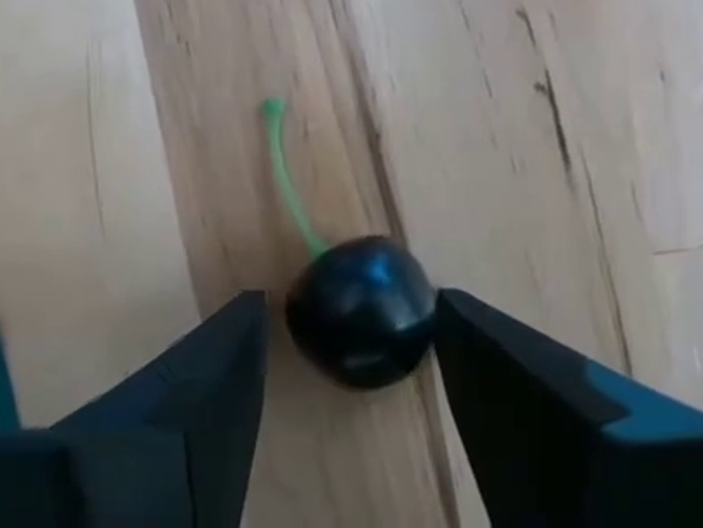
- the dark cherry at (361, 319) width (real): 2.5 cm
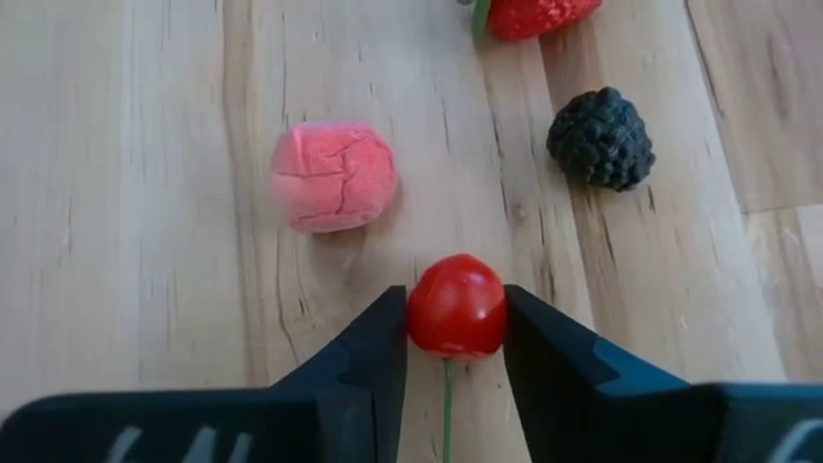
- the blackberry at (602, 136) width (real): 2.7 cm
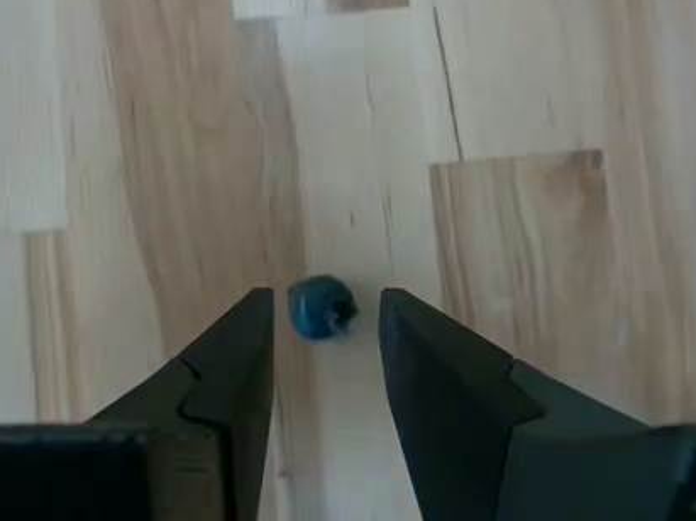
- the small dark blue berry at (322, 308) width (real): 1.5 cm
